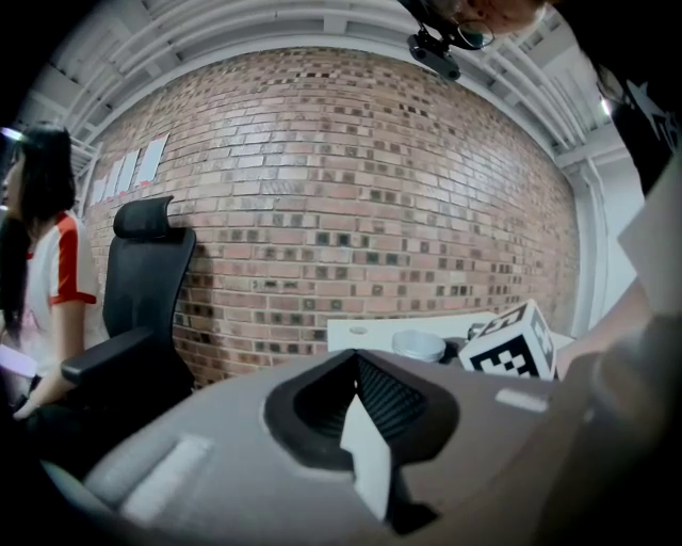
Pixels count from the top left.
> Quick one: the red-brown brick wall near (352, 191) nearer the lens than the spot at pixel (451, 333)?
Nope
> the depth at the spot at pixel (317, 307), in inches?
21.3 inches
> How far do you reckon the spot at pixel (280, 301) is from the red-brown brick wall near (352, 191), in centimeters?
46.3 centimeters
